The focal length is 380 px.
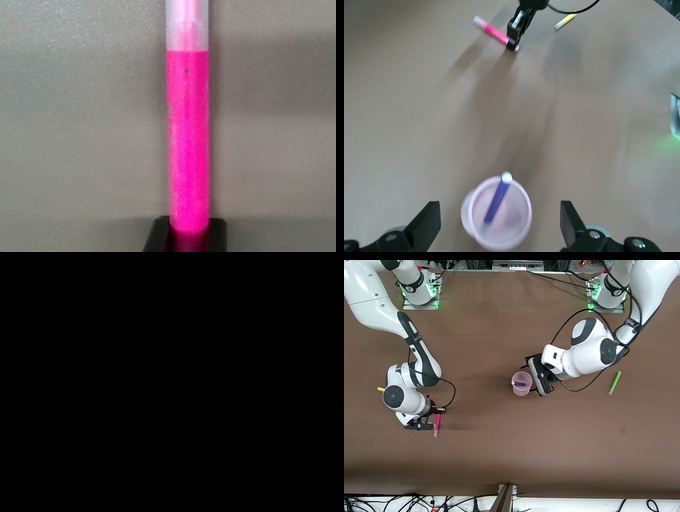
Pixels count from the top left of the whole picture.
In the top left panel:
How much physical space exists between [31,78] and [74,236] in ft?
0.231

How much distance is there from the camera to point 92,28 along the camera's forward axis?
14.9 centimetres

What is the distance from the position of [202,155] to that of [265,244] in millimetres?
52

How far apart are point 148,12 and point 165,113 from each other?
0.039m

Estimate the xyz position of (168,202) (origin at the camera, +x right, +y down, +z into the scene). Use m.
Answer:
(0.000, 0.032, 0.162)

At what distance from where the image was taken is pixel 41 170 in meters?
0.168

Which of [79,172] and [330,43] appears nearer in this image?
[330,43]

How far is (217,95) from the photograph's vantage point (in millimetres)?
147

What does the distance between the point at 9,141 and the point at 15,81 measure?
2.6 cm

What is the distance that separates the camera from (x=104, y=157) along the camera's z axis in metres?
0.162

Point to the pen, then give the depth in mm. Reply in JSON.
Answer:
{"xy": [188, 116], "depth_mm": 135}

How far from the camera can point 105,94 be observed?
0.508 feet

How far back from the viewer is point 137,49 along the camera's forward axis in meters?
0.148

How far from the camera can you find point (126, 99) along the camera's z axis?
0.154 metres

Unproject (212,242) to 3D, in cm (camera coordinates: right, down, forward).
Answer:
(1.6, 4.3, 14.1)

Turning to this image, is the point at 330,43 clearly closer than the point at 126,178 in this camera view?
Yes

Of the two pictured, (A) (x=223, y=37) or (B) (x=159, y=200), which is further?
(B) (x=159, y=200)

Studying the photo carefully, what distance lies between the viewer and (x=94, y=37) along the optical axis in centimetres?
15.0
